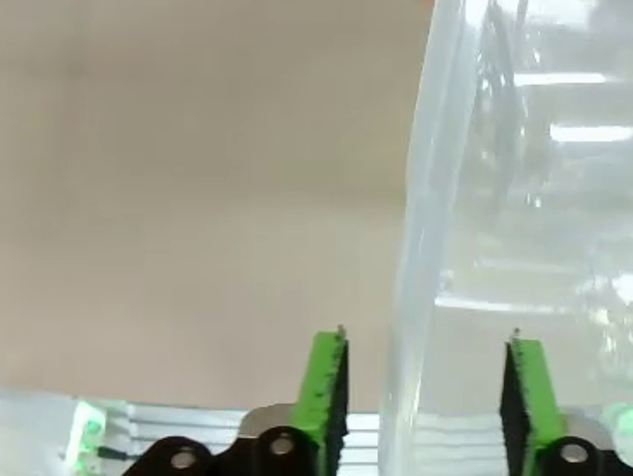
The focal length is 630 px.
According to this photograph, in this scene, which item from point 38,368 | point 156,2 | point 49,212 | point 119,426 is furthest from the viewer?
point 119,426

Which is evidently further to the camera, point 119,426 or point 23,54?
point 119,426

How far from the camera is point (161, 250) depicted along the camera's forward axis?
41.8 cm

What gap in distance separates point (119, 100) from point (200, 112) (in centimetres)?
5.1

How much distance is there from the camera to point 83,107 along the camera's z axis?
1.197 feet

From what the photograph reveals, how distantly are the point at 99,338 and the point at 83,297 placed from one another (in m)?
0.038

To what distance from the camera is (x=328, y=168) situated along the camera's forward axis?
396 millimetres

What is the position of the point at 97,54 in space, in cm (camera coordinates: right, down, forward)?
(-13.3, -10.8, 34.9)

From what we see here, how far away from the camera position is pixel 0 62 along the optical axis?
345mm

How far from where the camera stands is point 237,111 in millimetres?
373

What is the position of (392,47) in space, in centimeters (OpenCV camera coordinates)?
(4.4, -11.4, 35.9)

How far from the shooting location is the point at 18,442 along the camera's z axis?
54.9cm

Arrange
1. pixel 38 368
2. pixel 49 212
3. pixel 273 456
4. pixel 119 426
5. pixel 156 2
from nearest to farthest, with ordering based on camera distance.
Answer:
pixel 273 456
pixel 156 2
pixel 49 212
pixel 38 368
pixel 119 426

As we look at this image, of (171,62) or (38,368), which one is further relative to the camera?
(38,368)

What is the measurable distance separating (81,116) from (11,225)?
0.099 meters

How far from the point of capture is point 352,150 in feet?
1.282

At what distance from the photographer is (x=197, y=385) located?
1.575 feet

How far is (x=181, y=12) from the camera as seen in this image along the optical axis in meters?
0.341

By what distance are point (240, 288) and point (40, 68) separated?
20.1 cm

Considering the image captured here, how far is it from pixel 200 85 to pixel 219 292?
5.84 inches

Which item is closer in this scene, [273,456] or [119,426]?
[273,456]

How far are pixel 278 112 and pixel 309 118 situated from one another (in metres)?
0.019

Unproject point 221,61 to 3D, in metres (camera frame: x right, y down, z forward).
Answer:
(-0.058, -0.104, 0.357)
